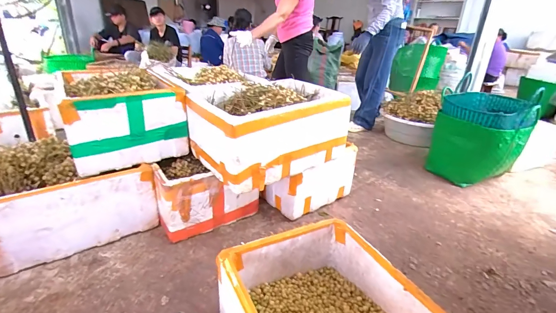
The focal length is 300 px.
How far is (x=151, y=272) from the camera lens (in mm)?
1107

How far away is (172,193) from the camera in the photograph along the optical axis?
114.9cm

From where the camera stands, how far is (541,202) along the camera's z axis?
1.687 meters

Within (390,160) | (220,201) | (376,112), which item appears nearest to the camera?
(220,201)

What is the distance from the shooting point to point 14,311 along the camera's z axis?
894 mm

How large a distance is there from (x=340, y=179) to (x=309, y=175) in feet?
0.770

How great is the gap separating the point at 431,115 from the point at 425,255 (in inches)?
45.92

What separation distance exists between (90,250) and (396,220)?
1.356 metres

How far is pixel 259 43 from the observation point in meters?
2.331

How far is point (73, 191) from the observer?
105.7cm

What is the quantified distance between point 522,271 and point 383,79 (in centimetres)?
153.4

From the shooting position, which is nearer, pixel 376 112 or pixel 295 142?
pixel 295 142

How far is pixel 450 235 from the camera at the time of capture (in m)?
1.411

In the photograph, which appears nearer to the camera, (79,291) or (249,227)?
(79,291)

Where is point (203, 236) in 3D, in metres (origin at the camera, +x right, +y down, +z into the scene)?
(-0.317, 0.339, 1.275)

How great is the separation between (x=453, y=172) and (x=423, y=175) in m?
0.171

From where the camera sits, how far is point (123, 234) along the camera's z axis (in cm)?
123.2

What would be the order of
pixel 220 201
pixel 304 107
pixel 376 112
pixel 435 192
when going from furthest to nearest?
pixel 376 112
pixel 435 192
pixel 220 201
pixel 304 107

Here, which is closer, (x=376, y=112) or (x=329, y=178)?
(x=329, y=178)

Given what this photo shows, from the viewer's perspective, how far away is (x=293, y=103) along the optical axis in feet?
3.894

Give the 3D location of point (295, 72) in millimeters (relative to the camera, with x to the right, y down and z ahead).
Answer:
(114, -542, 1948)

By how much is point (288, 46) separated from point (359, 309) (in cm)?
152.0

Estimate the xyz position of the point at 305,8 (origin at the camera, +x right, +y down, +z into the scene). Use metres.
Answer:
(0.164, -0.870, 1.769)
